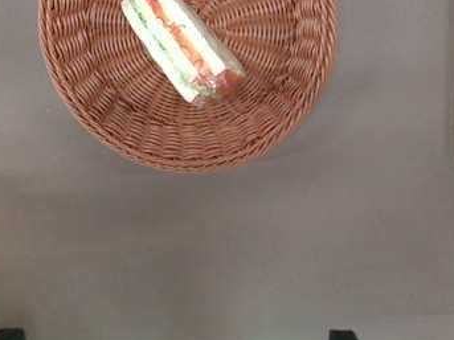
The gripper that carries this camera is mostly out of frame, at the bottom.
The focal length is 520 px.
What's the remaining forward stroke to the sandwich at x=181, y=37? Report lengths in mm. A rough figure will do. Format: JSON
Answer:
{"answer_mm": 324}
